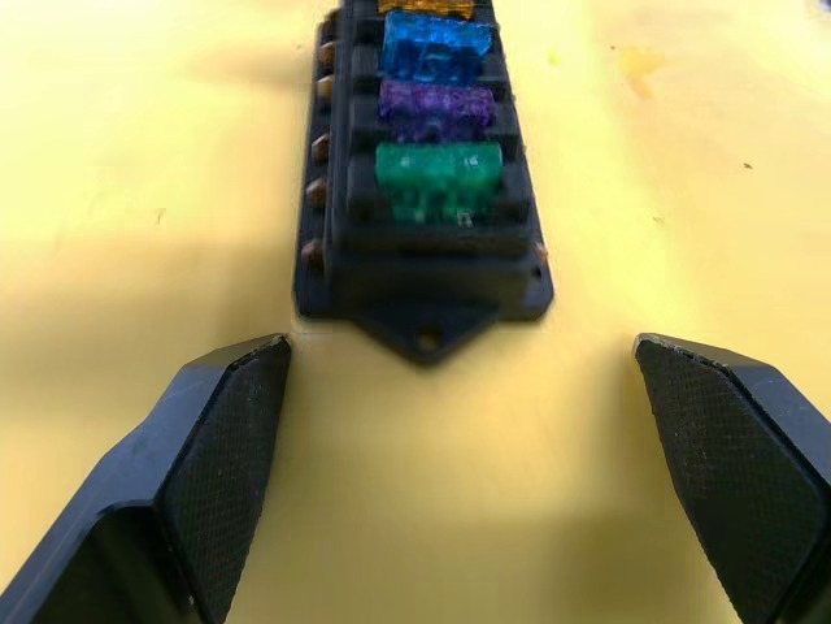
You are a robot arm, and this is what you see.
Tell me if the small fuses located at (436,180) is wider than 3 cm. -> No
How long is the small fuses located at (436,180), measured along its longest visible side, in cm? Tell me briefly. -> About 2.1 cm.
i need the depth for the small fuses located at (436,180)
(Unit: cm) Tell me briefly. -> Close to 8.8 cm.
